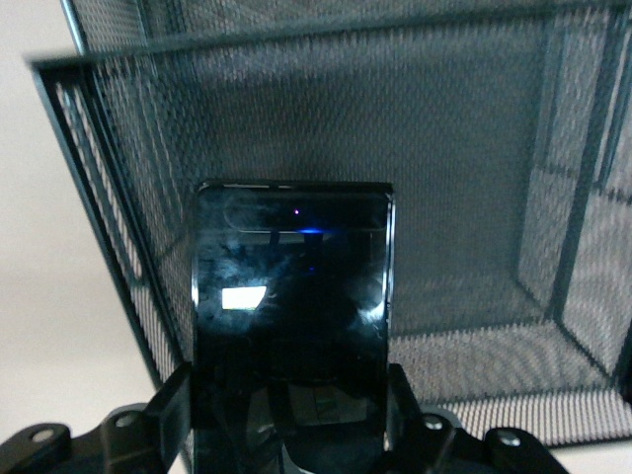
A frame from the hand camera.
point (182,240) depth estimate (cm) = 18.3
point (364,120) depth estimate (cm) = 26.5
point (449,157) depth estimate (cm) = 28.0
